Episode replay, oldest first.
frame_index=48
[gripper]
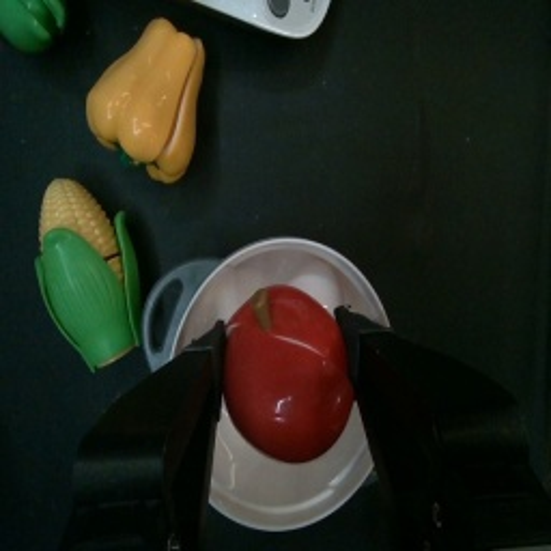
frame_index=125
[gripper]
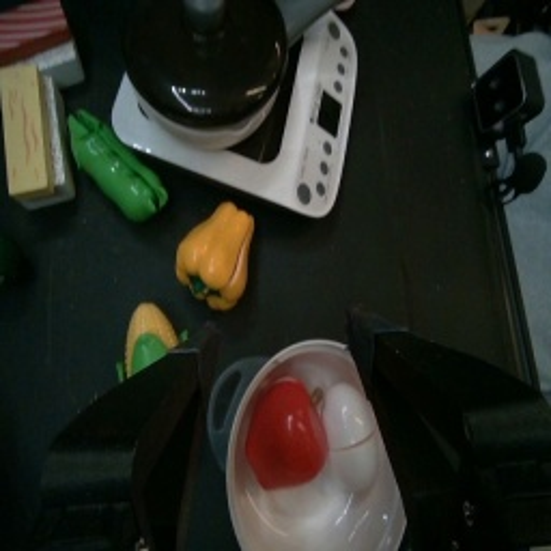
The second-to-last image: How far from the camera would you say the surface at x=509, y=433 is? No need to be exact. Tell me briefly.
Roughly 72mm.

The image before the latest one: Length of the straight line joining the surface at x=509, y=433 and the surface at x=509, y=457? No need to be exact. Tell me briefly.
Around 4mm.

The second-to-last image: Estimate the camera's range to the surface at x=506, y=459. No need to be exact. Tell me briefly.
72mm or so.

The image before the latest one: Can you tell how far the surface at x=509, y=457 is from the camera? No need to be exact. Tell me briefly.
About 72mm.

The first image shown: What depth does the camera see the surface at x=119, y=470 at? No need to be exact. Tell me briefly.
Somewhere near 69mm.

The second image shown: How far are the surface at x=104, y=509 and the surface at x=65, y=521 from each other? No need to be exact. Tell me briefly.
8mm or so.

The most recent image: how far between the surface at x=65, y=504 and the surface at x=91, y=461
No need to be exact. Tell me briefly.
8mm or so.

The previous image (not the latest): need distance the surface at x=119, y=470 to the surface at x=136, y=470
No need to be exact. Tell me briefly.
Roughly 4mm.

